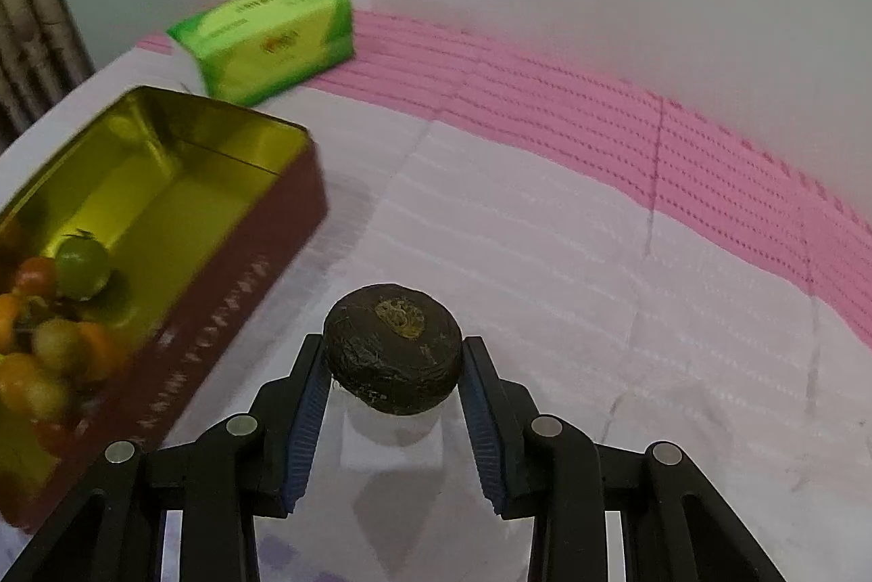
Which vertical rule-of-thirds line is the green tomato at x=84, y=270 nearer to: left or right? Left.
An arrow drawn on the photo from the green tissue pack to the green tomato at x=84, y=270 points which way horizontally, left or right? Left.
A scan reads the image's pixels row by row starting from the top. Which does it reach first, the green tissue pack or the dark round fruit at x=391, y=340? The green tissue pack.
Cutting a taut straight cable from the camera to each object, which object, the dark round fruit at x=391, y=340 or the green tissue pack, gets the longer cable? The green tissue pack.
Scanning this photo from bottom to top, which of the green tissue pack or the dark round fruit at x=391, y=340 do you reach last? The green tissue pack.
